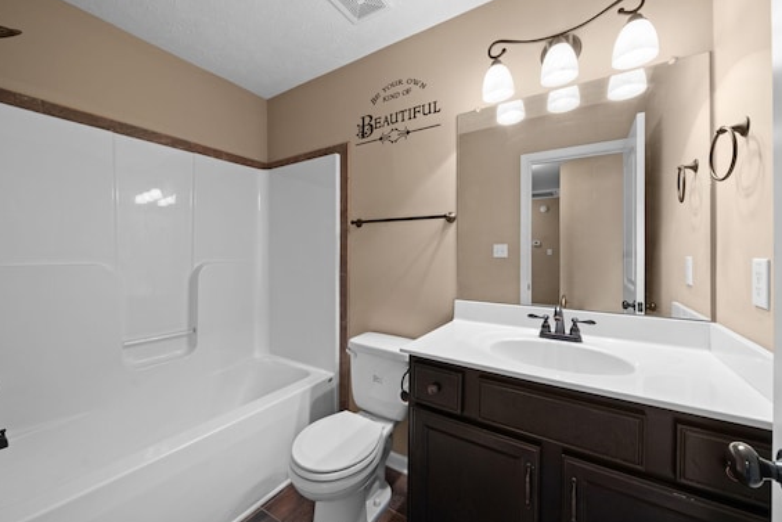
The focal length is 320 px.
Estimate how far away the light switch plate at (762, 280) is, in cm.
83.8
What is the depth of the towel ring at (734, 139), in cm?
93.4
